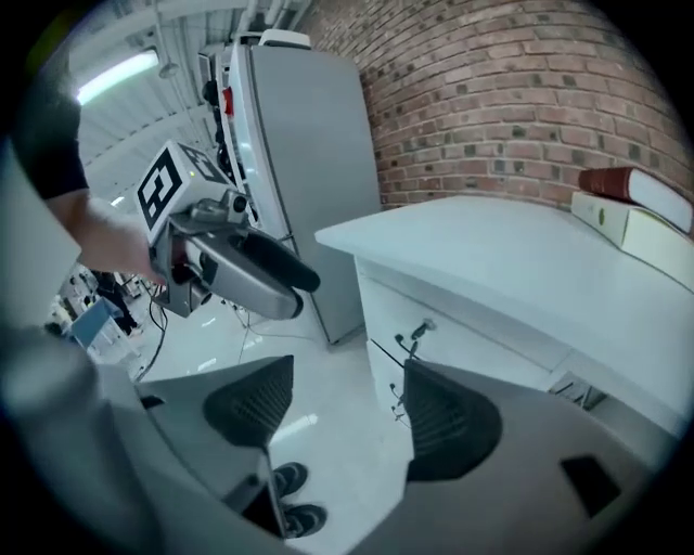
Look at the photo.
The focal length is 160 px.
> does the camera sit more than 100 centimetres from the surface at 320,128
(Y/N)
N
> Is the top drawer at 457,336 less than 9 centimetres away from where the picture was taken? (Y/N)
N
> What's the z-distance of the surface at 408,327 from the camera? Roughly is fine.
approx. 25 centimetres
> Find the depth of the surface at 352,371. Roughly is fine.
approx. 79 centimetres
> Need to know the nearer one: the surface at 338,345 or the surface at 448,164.
the surface at 448,164
